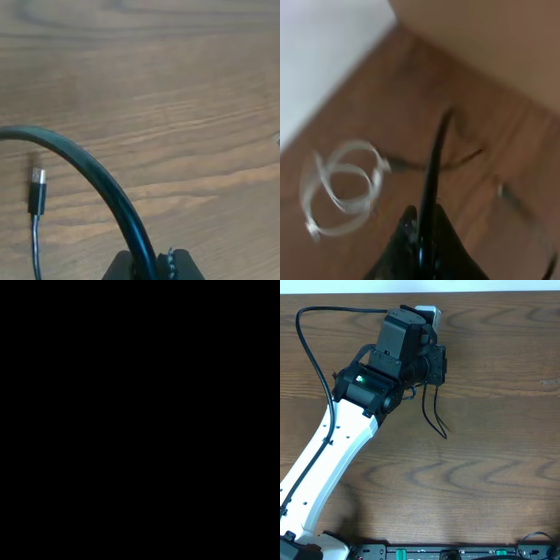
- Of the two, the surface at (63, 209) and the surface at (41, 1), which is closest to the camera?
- The surface at (63, 209)
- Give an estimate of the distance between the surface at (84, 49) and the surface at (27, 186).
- ~0.16 metres
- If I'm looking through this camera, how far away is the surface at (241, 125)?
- ~0.45 metres
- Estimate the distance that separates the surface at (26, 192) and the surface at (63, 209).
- ~0.04 metres
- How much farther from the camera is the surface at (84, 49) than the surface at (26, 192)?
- ~0.06 metres
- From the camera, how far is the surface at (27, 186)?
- ~0.35 metres
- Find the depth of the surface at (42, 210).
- ~0.35 metres
